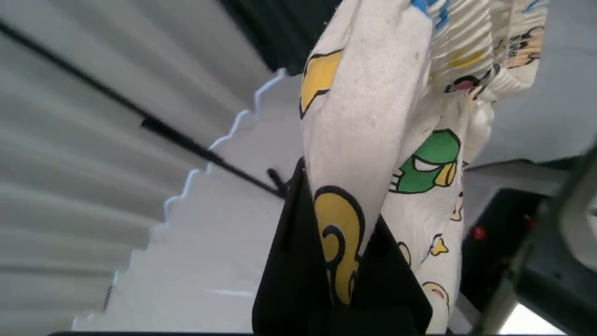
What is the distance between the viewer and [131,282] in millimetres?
1576

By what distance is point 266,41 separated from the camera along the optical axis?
32.38 inches

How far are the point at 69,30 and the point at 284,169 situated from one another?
0.937 m

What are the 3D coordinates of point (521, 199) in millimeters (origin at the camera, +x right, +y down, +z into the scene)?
(554, 72, 738)

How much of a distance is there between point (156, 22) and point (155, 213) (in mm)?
929

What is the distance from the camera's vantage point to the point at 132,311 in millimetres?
1505

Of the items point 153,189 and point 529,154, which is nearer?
point 529,154

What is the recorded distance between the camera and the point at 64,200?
1.238 m

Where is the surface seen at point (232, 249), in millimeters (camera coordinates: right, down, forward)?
(-291, 362, 1372)

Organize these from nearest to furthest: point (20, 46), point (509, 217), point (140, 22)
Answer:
1. point (509, 217)
2. point (20, 46)
3. point (140, 22)

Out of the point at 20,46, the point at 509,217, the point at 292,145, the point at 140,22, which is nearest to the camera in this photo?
the point at 509,217

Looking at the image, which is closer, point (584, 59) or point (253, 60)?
point (584, 59)

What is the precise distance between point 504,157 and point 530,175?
302 mm

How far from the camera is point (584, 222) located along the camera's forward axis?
0.862 feet

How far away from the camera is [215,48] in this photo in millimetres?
1342

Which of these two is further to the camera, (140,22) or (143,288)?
(143,288)

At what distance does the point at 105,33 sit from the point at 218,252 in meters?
0.986

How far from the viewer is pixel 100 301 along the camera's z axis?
158.2cm

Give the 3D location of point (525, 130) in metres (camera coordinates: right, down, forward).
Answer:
(0.779, -0.135, 1.019)

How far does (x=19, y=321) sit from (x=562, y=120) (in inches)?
93.08

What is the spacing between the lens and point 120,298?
1.569 m

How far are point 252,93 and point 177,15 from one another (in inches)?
21.02

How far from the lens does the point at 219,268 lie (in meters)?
1.368
